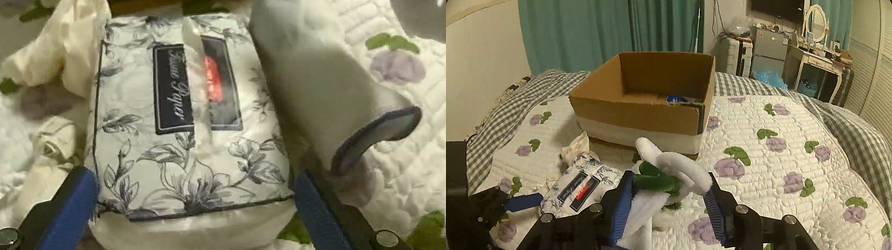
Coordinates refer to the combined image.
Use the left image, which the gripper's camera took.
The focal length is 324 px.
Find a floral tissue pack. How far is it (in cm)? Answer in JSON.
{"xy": [190, 114], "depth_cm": 12.8}
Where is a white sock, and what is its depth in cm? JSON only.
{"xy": [320, 72], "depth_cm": 13.7}
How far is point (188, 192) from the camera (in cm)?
10.9
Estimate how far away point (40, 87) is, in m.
0.198
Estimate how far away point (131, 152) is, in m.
0.119
